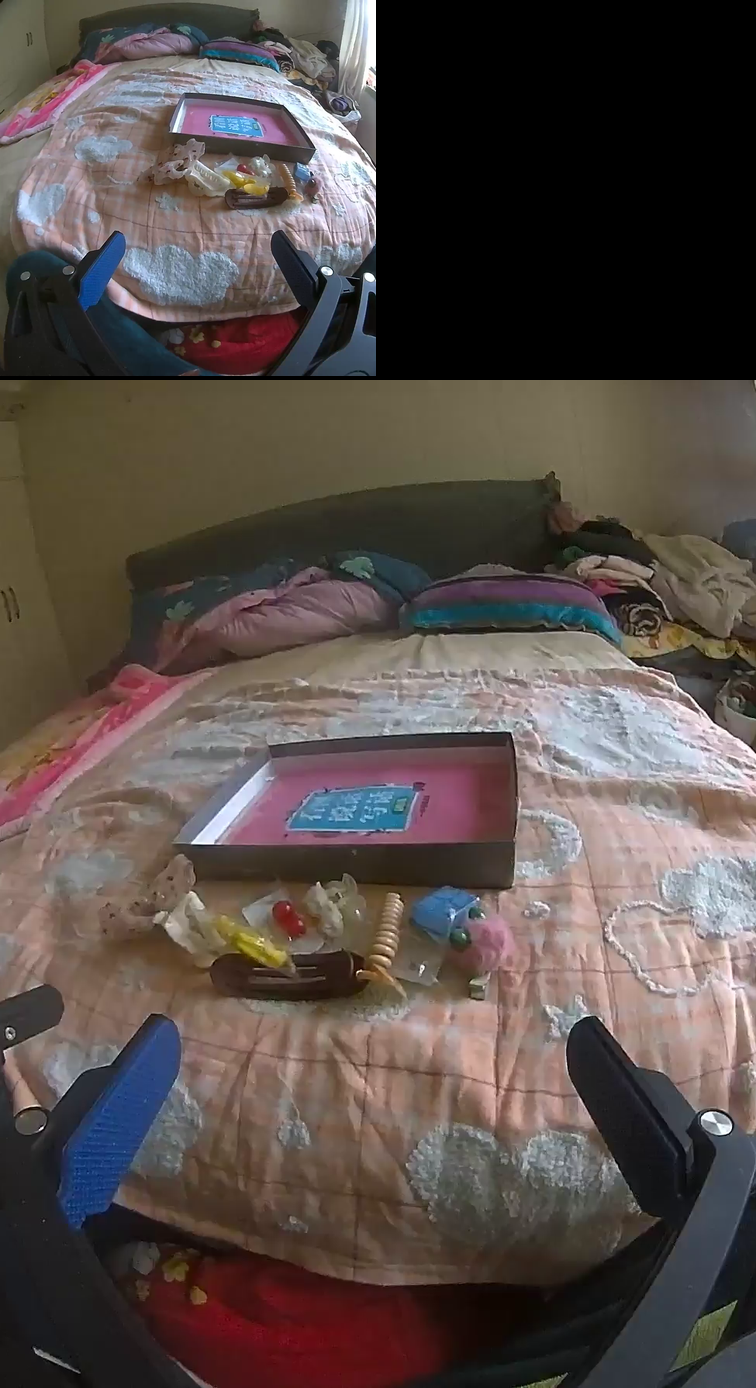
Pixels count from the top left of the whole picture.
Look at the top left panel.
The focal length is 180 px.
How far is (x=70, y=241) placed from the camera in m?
0.219

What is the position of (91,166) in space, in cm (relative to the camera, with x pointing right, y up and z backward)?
(-18.7, 3.9, -30.6)

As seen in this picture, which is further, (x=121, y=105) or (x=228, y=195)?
(x=121, y=105)

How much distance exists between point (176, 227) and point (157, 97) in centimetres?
43.7

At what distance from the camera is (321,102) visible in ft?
3.805

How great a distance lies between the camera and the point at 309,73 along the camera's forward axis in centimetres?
119.1

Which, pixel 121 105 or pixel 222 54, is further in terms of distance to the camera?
pixel 222 54

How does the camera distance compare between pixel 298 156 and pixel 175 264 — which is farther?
pixel 298 156

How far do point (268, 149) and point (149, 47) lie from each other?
1.272m

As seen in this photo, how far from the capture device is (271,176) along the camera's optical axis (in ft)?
0.969

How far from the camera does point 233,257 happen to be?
0.728 feet

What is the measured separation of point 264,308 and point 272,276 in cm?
7.0

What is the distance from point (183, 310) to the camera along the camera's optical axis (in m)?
0.212

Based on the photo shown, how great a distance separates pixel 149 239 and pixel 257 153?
0.809ft

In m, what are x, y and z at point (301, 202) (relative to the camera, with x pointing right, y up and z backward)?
(0.203, -0.027, -0.271)

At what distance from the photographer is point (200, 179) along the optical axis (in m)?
0.262

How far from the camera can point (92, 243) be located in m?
0.222
